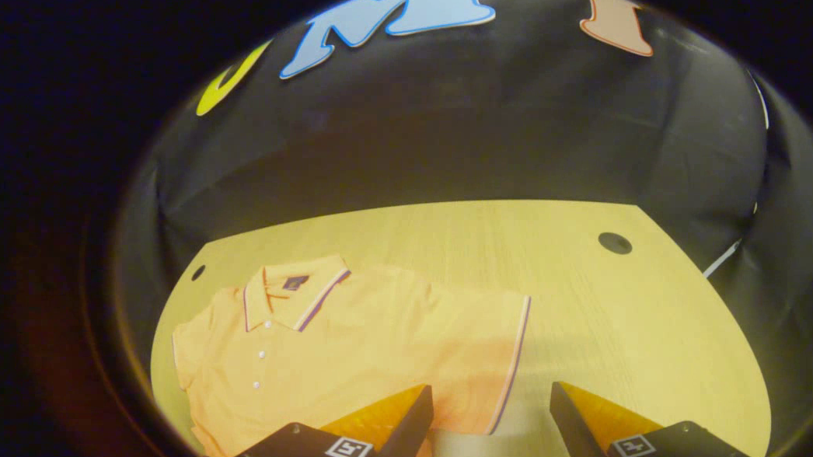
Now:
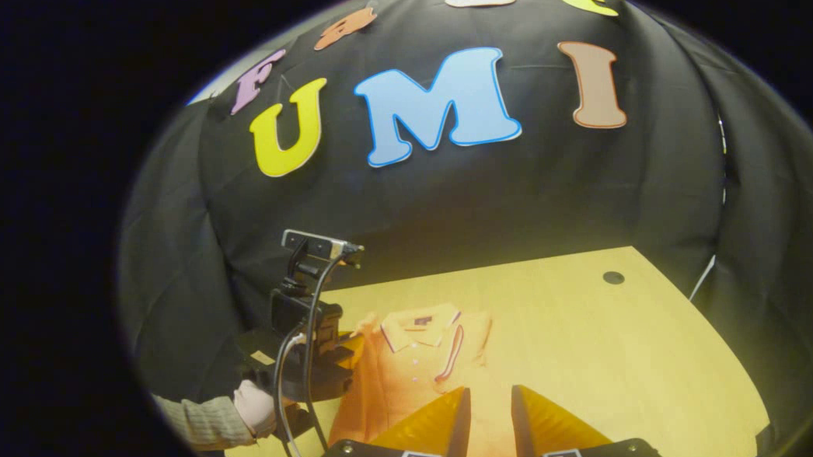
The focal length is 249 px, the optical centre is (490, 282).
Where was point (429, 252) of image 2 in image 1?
[336, 184]
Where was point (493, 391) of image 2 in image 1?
hidden
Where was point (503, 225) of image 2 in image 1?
[444, 144]
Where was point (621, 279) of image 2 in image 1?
[626, 247]
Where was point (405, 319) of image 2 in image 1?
[275, 277]
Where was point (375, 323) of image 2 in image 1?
[241, 283]
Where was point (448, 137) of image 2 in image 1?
[385, 29]
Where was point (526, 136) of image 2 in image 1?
[501, 26]
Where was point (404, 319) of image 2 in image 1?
[274, 277]
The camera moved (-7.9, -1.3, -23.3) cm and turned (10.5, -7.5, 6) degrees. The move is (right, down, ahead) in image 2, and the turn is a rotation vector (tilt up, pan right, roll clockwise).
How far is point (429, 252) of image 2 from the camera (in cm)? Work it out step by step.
Match in image 1: (336, 184)
Lens distortion: too large to triangulate
Estimated depth ~ 64.8 cm
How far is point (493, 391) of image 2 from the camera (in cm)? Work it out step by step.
Match in image 1: hidden, so can't triangulate
Estimated depth ~ 34.1 cm
